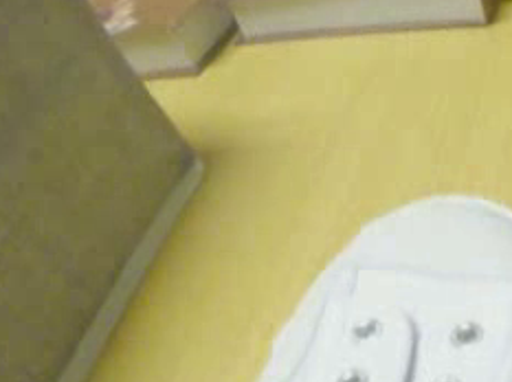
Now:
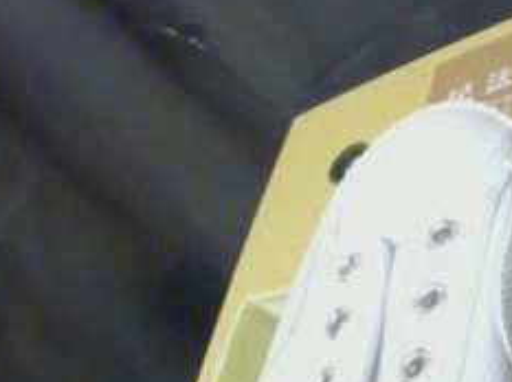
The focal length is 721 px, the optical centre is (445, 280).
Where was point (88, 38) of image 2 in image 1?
out of view
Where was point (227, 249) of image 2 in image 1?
out of view
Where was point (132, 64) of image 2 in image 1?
out of view
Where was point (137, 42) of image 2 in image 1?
out of view
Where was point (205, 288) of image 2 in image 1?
out of view
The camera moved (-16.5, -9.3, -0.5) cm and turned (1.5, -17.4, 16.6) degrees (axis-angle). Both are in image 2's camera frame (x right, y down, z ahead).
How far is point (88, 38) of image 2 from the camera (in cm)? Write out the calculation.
Same point in image 1: out of view, so can't triangulate
Depth ≈ 82.7 cm
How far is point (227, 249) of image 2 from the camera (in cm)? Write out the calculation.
Same point in image 1: out of view, so can't triangulate
Depth ≈ 101.1 cm
